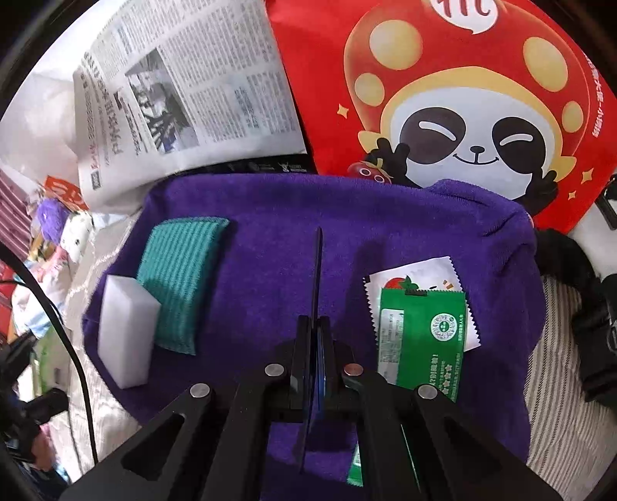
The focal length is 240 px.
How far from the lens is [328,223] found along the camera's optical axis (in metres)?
0.171

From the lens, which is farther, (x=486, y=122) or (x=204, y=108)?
(x=204, y=108)

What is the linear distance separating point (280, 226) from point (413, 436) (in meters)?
0.163

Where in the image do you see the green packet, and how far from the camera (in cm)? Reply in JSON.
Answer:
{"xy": [420, 339], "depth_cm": 12.0}

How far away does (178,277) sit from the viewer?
167 millimetres

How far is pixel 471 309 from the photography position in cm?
12.3

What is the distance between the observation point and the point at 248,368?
14.0 cm

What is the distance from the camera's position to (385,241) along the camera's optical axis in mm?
157

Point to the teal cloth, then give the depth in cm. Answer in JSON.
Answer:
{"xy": [177, 277], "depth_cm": 16.8}

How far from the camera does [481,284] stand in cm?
12.3

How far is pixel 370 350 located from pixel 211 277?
130mm

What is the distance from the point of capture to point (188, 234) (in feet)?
0.613

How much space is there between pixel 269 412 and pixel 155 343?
0.153 m

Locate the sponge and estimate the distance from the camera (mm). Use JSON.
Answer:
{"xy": [123, 327], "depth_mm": 123}

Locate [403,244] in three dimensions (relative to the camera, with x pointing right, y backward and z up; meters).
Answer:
(0.061, -0.153, 0.012)

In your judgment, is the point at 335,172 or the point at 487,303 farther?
the point at 335,172

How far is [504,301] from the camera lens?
4.01 inches

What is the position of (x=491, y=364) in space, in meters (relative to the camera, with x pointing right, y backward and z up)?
(0.102, -0.098, -0.059)

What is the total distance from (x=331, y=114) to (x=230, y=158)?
3.90 inches

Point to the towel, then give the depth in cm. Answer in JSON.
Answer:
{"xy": [269, 239], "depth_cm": 18.2}
